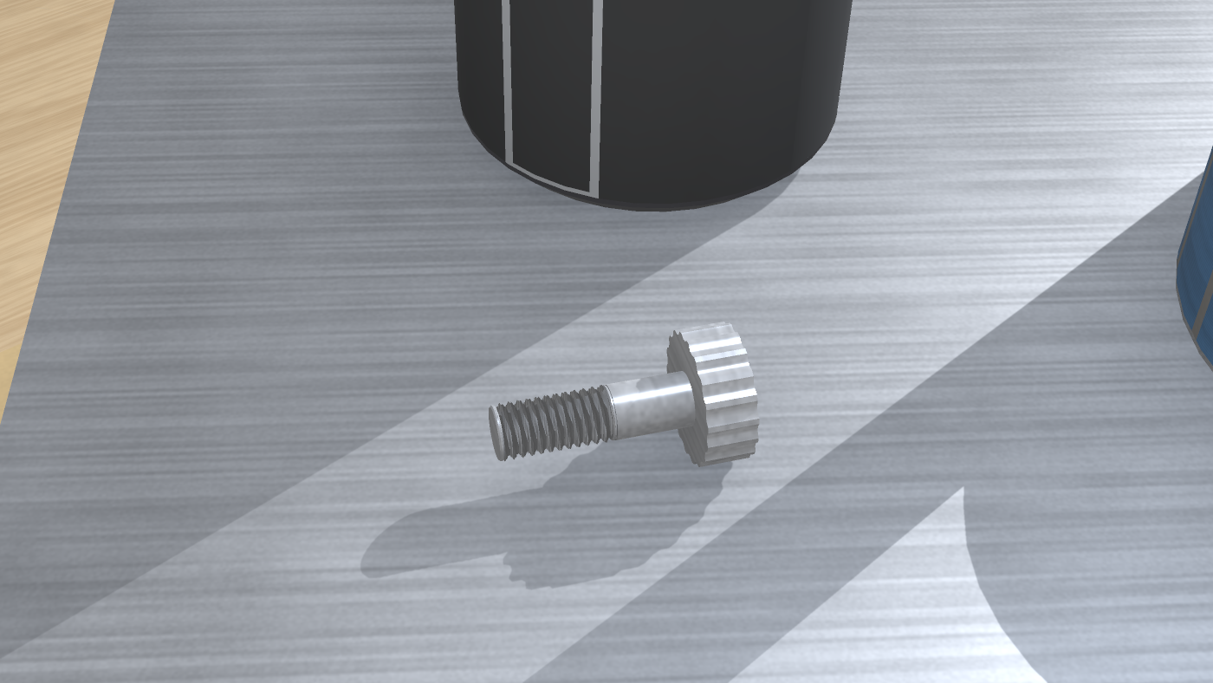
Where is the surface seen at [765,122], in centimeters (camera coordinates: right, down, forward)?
(2.5, -3.4, 27.1)

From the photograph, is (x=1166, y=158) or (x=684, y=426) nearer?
(x=684, y=426)

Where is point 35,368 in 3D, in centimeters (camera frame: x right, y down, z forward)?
(-8.4, 0.4, 25.3)

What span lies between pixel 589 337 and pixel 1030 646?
0.080 meters

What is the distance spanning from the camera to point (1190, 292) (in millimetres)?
257

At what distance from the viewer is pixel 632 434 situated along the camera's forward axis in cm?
23.5

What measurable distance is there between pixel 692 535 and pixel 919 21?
0.445ft

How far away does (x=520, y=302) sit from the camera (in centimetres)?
26.6

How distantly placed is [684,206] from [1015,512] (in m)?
0.075

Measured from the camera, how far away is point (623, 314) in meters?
0.265

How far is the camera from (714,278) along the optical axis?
27.1 cm

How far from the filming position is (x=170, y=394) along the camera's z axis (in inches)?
9.84

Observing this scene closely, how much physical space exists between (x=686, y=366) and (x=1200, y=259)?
0.262 ft

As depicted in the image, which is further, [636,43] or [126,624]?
[636,43]

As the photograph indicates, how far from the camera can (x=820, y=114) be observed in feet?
0.926

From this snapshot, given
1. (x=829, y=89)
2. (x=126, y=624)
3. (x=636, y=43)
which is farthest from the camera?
(x=829, y=89)

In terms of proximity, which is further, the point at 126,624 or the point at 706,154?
the point at 706,154

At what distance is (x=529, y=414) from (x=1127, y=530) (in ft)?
0.272

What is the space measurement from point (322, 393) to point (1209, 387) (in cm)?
13.1

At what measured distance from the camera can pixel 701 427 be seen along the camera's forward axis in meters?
0.233

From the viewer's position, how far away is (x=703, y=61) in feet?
0.848

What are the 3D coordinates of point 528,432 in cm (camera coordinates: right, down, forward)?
(-1.0, 1.2, 23.0)

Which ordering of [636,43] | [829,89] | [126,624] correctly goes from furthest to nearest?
1. [829,89]
2. [636,43]
3. [126,624]
